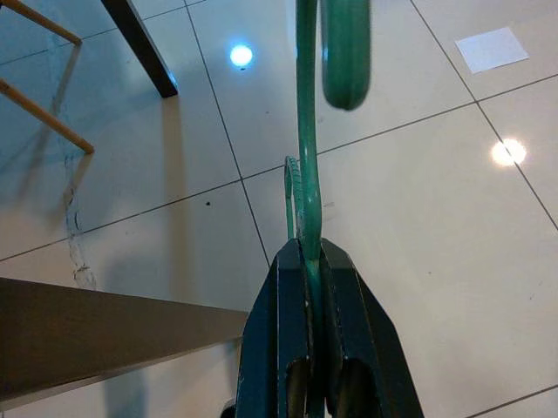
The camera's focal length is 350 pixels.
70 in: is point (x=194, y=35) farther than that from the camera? No.
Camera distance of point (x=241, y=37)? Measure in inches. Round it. 36
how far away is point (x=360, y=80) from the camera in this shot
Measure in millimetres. 63
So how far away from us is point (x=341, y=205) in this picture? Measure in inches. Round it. 29
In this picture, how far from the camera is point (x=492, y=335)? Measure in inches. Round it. 25
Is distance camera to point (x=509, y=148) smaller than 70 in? Yes.
